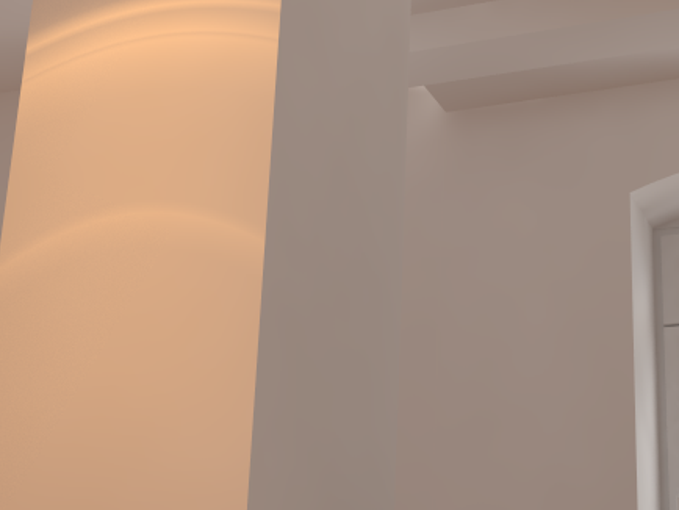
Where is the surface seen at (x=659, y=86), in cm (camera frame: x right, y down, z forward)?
(107, -57, 460)

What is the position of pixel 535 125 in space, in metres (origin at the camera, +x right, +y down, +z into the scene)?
(0.68, -0.44, 4.75)

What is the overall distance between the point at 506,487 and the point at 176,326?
1.92 m

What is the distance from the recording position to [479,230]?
15.4 feet

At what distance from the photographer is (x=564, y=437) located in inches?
171

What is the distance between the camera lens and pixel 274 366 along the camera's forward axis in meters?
2.71

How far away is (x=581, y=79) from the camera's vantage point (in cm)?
463

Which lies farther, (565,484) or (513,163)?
(513,163)

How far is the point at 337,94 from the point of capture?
3125 millimetres

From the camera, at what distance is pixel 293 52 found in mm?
2939

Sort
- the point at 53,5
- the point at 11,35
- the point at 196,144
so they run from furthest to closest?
the point at 11,35 > the point at 53,5 > the point at 196,144

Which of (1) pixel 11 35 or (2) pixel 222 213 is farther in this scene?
(1) pixel 11 35

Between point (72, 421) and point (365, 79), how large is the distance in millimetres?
1077

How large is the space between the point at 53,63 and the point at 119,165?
333 millimetres

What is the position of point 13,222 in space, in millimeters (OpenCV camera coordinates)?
(-687, -67, 3008)

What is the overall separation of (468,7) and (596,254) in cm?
92

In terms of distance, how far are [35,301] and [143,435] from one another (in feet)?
1.36

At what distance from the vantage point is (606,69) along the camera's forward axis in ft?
14.9

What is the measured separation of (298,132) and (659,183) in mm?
1965

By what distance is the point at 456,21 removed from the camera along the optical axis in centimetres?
422

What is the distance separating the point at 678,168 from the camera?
4481 millimetres

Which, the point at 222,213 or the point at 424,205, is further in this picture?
the point at 424,205

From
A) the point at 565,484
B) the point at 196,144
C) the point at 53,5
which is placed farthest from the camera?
the point at 565,484
